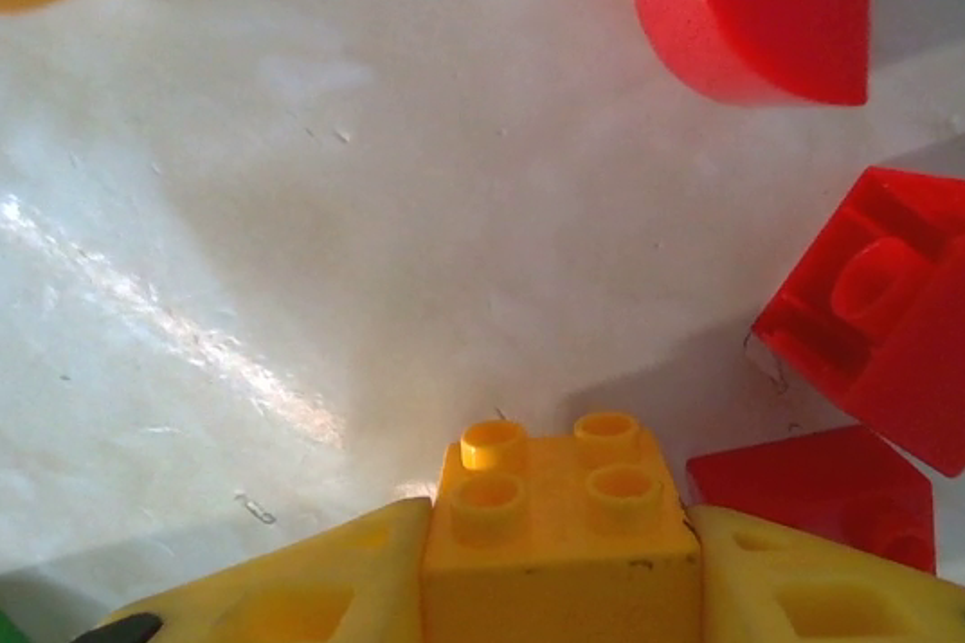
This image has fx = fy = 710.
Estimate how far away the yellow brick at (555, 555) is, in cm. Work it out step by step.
Real size ≈ 3.1 cm
Endpoints: (423, 555), (701, 555)
Size in the image = 701 − 423 = 278 px
Distance from the camera = focal length × real size / size in the image = 710 × 3.1 / 278 = 7.9 cm
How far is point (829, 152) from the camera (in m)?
0.108
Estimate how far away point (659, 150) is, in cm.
10.6
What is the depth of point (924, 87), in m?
0.107
